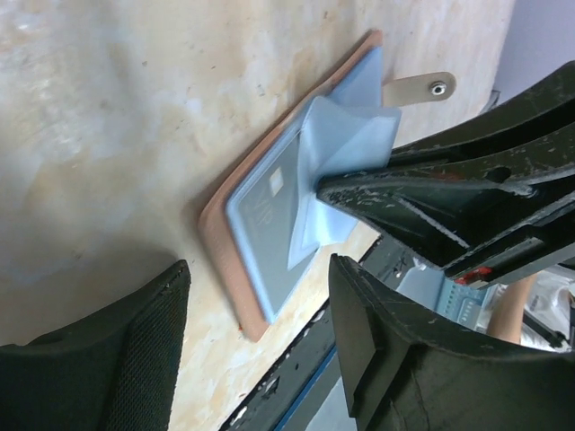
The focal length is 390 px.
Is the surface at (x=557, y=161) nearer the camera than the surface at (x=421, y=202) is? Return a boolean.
True
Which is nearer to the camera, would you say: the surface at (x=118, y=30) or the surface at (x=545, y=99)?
The surface at (x=118, y=30), it seems.
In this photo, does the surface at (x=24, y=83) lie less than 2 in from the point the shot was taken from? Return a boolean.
False
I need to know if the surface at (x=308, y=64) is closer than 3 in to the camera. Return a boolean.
False
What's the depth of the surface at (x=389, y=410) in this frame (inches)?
Somewhere near 3.2 in.
